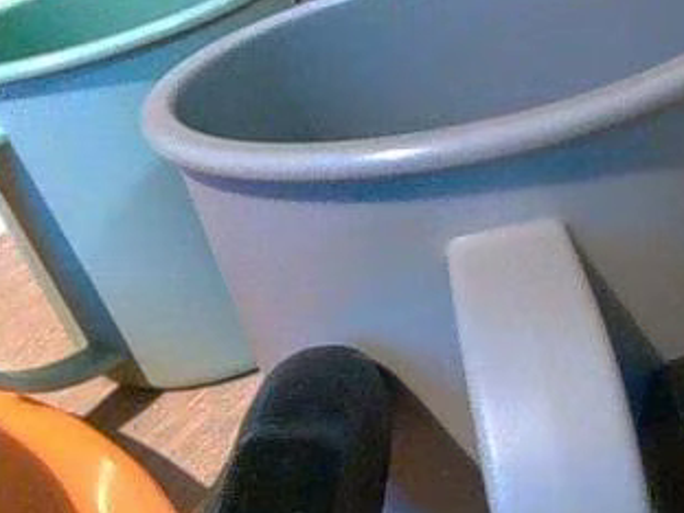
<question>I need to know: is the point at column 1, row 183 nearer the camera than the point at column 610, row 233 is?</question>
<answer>no</answer>
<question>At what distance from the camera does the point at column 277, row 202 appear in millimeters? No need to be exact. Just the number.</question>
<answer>99</answer>
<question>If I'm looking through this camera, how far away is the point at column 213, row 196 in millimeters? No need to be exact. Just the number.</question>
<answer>108</answer>
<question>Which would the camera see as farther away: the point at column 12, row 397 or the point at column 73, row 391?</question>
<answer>point at column 73, row 391</answer>
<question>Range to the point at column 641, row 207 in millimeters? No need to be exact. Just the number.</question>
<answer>92</answer>
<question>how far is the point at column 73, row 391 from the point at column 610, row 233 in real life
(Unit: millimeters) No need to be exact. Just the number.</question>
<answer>163</answer>
